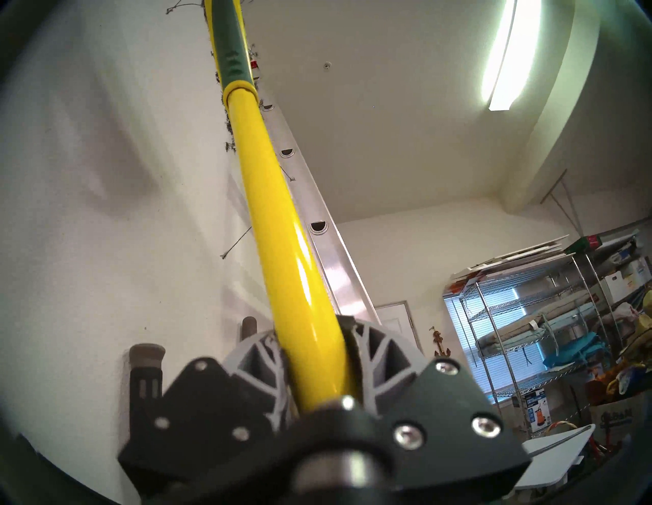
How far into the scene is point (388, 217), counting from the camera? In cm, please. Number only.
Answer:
321.5
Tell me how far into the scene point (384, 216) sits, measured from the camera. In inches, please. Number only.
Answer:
127.2
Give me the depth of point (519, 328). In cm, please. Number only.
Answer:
191.7
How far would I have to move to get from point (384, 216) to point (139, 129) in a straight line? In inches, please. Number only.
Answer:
122.2
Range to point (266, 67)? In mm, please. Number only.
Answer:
1569
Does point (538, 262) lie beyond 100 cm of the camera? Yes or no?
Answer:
Yes
